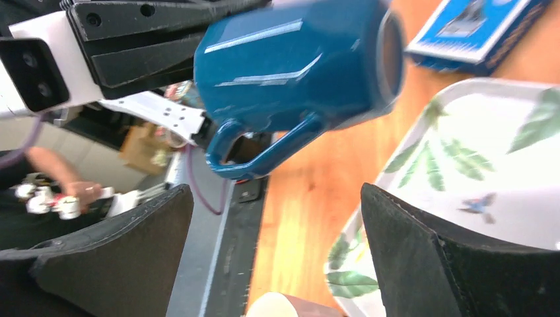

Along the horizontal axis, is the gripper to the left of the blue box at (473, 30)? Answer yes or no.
Yes
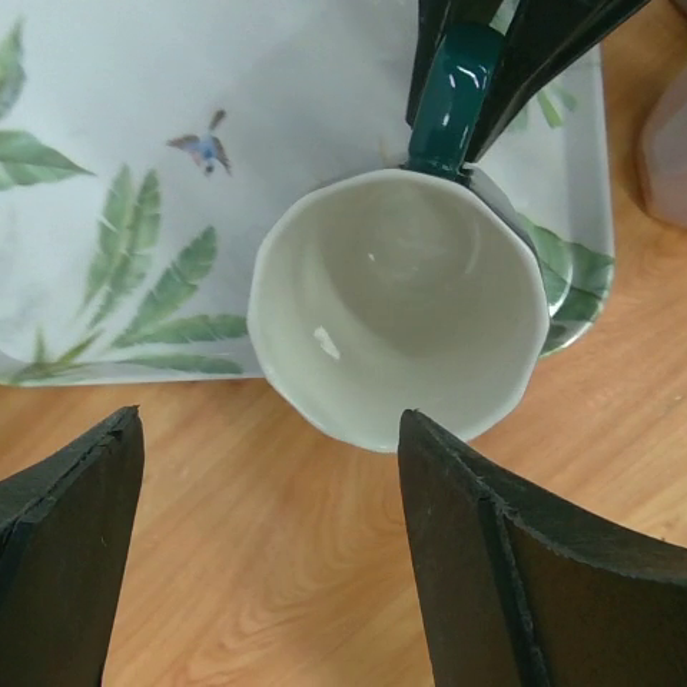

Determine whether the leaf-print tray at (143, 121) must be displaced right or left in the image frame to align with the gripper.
Right
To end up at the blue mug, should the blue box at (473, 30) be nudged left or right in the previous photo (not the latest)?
Left
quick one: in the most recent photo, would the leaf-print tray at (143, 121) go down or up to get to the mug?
Down
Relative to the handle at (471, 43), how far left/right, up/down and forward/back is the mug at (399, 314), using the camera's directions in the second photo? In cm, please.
Left 1.2 centimetres, down 6.6 centimetres, forward 3.2 centimetres
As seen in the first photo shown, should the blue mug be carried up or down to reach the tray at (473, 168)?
Down
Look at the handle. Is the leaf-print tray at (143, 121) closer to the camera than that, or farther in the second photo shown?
Farther
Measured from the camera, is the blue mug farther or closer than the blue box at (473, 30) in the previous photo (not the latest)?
Closer
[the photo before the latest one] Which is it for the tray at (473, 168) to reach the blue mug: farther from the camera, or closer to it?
Closer
